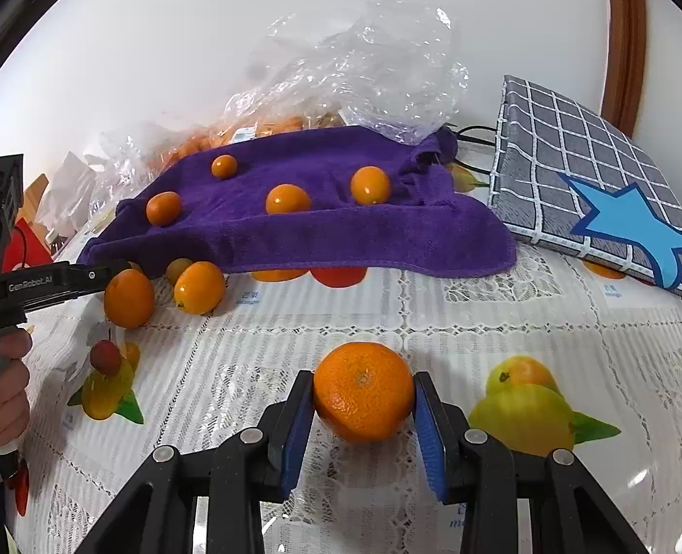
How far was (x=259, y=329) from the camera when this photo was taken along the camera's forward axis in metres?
0.169

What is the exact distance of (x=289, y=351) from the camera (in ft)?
0.505

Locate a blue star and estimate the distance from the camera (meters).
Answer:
(600, 205), 0.187 meters

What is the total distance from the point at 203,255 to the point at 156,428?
0.124 m

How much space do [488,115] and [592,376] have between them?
484 millimetres

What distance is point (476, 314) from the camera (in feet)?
0.500

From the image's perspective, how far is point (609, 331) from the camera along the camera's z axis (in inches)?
4.89

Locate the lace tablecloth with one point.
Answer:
(504,313)

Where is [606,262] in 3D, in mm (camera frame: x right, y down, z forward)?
(191, -16, 154)

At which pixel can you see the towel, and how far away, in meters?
[333, 229], 0.182 meters

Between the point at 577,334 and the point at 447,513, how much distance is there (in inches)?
4.77

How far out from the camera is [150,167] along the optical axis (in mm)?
402

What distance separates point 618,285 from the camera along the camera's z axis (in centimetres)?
14.5

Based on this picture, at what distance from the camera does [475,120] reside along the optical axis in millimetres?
444

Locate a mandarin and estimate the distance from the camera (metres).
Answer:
(363,398), 0.095 metres

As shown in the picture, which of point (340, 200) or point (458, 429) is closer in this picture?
point (458, 429)

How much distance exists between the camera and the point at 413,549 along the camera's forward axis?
2.88 inches

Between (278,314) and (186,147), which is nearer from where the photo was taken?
(278,314)

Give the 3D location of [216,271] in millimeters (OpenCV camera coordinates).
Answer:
(-81, -5, 185)

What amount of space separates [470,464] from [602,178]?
0.322 metres

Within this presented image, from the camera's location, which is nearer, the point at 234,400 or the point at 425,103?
the point at 234,400
